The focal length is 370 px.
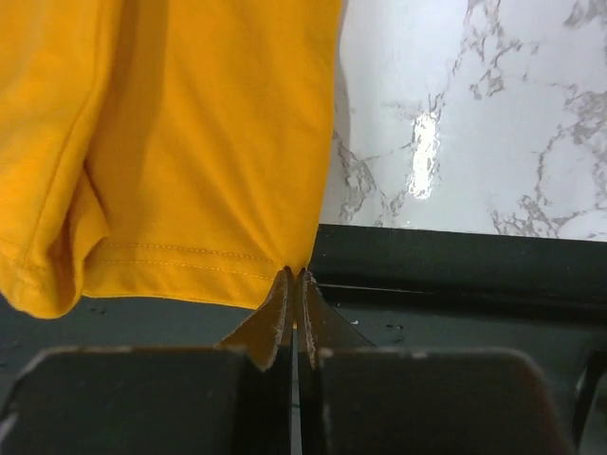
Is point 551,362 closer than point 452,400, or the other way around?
point 452,400

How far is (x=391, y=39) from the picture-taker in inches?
5.65

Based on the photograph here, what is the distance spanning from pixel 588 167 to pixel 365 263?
98 mm

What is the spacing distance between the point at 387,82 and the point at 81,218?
14.6cm

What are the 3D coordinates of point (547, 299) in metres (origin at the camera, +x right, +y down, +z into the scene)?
(0.110, 0.032, 0.164)

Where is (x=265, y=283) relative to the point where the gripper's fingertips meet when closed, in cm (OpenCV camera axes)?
(-1.4, 0.3, 1.2)

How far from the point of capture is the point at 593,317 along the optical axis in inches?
6.40

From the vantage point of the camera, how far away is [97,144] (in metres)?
0.165

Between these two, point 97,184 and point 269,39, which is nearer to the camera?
point 269,39

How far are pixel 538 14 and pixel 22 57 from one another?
0.673 feet

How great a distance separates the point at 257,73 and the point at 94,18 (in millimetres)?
66

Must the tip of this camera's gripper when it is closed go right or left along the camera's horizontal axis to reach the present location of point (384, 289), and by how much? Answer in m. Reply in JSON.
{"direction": "right", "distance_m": 0.041}

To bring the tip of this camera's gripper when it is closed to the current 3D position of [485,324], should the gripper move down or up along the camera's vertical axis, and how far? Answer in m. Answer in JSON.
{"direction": "down", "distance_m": 0.023}

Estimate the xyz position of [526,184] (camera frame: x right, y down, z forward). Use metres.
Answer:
(0.093, -0.018, 0.151)

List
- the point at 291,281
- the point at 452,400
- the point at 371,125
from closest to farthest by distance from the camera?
the point at 452,400
the point at 291,281
the point at 371,125

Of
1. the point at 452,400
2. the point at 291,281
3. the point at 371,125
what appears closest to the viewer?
the point at 452,400

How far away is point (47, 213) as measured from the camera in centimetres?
15.5

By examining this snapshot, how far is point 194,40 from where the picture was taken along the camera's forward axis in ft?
0.492

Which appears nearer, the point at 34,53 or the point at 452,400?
the point at 452,400

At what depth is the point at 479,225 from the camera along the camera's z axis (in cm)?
15.9

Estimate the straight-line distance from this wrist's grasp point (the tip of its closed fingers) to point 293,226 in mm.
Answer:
23

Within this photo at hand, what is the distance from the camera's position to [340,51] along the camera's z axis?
148 mm

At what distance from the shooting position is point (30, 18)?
0.151 metres

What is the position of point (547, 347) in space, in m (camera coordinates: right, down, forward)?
(0.113, 0.054, 0.168)

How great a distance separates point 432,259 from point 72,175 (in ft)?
0.526

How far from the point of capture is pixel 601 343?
164 millimetres

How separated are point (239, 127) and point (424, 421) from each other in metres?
0.142
